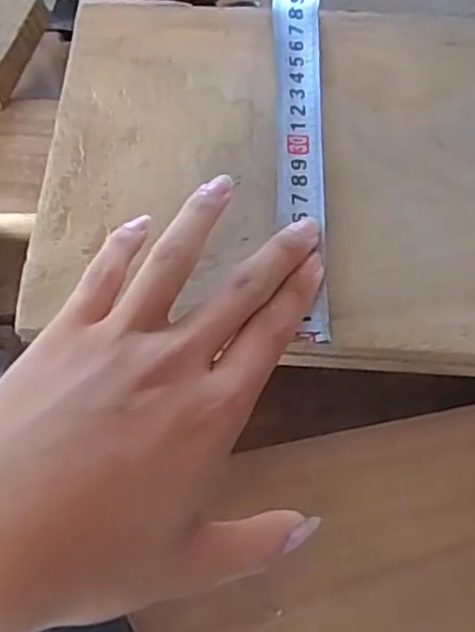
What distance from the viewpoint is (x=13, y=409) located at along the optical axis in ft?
0.715

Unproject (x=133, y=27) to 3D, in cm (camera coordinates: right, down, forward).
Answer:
(-5.4, -15.1, 34.5)

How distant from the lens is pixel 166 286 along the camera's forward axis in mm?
252

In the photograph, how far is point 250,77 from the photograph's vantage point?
0.332 meters

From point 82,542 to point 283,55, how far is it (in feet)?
0.812

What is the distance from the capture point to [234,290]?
260mm

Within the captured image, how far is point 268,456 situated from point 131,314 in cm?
9.7

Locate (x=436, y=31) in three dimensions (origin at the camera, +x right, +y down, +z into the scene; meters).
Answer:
(0.106, -0.152, 0.345)

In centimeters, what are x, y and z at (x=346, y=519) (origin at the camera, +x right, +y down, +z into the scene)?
(4.7, 8.6, 29.3)

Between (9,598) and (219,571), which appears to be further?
(219,571)

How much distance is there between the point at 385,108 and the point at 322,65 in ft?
0.129

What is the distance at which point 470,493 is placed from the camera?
292 millimetres

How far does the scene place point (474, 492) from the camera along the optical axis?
292 mm

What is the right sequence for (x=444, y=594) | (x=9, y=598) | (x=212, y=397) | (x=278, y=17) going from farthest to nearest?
(x=278, y=17) > (x=444, y=594) > (x=212, y=397) > (x=9, y=598)

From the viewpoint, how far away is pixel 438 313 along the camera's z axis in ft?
0.948

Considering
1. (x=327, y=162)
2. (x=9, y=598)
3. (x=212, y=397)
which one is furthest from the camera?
(x=327, y=162)

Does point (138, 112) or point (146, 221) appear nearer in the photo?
point (146, 221)

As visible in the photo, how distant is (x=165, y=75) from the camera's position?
0.336 meters

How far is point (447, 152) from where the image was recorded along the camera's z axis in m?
0.316

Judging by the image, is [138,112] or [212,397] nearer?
[212,397]

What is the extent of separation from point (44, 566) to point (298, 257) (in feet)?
0.493
